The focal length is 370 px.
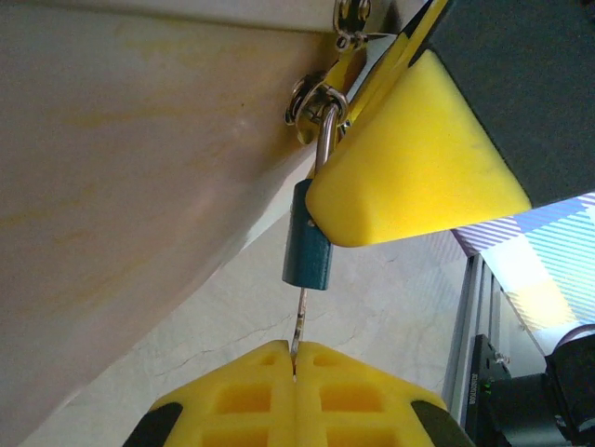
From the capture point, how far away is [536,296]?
0.62 meters

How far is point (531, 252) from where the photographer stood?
597 millimetres

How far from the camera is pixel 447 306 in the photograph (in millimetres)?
433

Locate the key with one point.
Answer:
(300, 326)

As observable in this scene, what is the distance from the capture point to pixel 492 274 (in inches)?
24.87

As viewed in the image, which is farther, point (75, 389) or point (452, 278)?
point (452, 278)

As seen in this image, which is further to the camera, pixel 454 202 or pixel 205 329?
pixel 205 329

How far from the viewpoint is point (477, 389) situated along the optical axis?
0.37 meters

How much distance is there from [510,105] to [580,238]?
645 mm

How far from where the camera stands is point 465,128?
0.213 ft

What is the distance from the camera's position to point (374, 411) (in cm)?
6.8

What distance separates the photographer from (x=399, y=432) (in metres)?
0.06

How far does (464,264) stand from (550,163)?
536 mm

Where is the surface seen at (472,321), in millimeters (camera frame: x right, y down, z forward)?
(234, 125, 469)

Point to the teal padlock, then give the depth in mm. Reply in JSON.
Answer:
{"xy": [308, 250], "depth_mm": 86}

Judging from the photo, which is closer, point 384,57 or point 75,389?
point 384,57

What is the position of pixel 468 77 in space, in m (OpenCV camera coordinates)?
(0.030, -0.025, 0.062)

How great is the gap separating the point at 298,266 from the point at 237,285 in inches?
5.61
